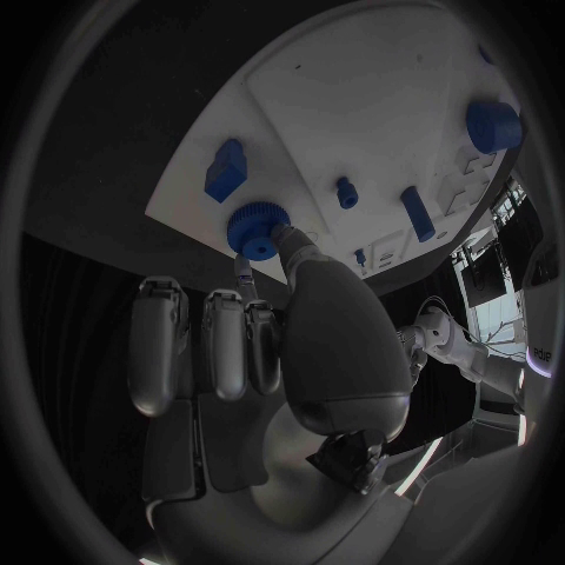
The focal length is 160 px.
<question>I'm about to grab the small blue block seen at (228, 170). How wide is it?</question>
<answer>around 2.6 centimetres</answer>
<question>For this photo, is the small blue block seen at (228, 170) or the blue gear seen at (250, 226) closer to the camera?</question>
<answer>the small blue block</answer>
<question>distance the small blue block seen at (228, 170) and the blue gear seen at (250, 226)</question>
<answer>around 5.8 centimetres</answer>
